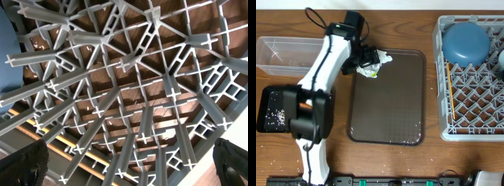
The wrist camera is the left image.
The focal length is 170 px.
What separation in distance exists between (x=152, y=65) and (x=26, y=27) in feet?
0.64

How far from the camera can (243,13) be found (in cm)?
19.6

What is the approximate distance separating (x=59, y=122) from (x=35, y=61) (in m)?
0.11

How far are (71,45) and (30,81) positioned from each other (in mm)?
100

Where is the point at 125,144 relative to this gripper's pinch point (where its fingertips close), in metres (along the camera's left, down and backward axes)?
(0.000, 0.041, -0.153)

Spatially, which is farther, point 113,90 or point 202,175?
point 202,175

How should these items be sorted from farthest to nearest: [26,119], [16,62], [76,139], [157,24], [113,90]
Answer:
[76,139], [26,119], [113,90], [157,24], [16,62]

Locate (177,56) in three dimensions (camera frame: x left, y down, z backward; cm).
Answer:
(-6.9, -4.7, -21.3)

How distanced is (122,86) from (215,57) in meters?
0.13

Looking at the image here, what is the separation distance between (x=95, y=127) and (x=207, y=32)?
0.19m

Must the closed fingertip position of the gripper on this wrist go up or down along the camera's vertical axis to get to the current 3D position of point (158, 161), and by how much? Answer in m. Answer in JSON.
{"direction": "down", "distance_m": 0.067}

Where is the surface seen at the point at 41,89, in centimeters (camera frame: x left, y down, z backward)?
(12.5, -0.5, -25.6)

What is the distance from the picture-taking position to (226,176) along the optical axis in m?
0.08

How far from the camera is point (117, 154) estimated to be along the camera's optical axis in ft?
0.92

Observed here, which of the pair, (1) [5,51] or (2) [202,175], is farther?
(2) [202,175]

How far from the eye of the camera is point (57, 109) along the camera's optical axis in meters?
0.24

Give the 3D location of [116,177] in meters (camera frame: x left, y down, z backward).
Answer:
(0.013, 0.150, -0.295)

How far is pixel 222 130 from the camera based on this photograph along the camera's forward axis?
0.22 m

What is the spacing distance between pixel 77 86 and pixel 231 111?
0.726ft

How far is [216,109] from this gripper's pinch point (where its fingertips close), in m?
0.13

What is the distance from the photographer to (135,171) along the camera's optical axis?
287 mm

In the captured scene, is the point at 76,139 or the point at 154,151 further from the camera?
the point at 76,139

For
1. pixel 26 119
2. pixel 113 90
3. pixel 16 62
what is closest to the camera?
pixel 16 62

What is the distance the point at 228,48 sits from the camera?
0.21 m

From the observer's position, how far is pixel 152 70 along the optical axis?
0.22 m

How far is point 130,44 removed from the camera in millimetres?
222

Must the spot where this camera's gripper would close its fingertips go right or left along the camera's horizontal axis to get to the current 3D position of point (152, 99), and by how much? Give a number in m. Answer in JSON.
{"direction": "right", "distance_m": 0.040}
